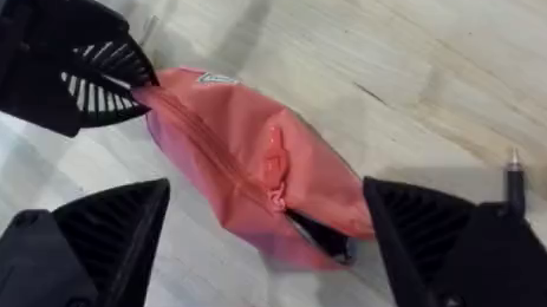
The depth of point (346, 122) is 369 mm.
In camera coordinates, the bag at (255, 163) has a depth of 318 mm.
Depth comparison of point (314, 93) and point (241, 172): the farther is point (314, 93).
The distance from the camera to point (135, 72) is 305 mm.
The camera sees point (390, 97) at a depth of 362 mm.
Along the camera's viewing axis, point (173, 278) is 396 mm out.
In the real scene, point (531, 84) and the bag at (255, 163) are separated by 221 mm, point to point.
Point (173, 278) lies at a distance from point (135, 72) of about 195 mm.
